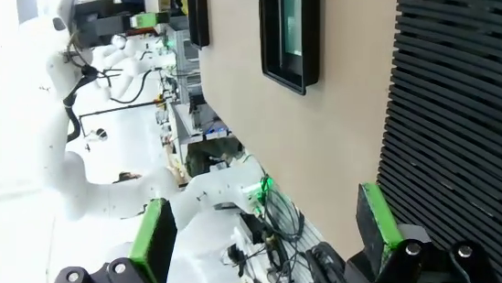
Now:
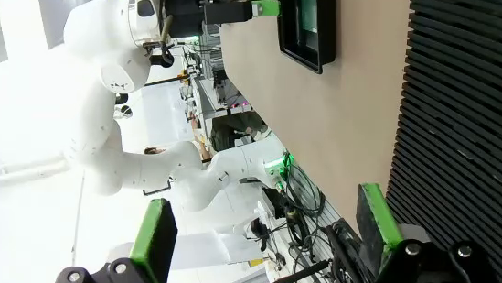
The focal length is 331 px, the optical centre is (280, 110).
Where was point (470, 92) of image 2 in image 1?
[455, 107]
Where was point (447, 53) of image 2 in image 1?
[432, 70]
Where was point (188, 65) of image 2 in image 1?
[164, 90]
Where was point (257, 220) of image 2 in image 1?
[234, 246]
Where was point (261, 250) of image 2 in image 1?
[239, 276]
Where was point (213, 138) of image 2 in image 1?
[188, 164]
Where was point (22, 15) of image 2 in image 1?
[1, 31]
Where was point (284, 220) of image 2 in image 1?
[262, 245]
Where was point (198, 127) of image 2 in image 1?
[173, 152]
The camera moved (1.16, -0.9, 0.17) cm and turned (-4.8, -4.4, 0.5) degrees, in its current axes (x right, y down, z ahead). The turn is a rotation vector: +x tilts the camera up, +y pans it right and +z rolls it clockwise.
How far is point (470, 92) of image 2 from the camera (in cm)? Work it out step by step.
Same point in image 1: (455, 107)
Lens distortion: too large to triangulate
Depth ≈ 21.6 cm
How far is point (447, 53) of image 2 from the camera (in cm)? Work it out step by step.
Same point in image 1: (432, 70)
Lens distortion: too large to triangulate
Depth ≈ 23.2 cm
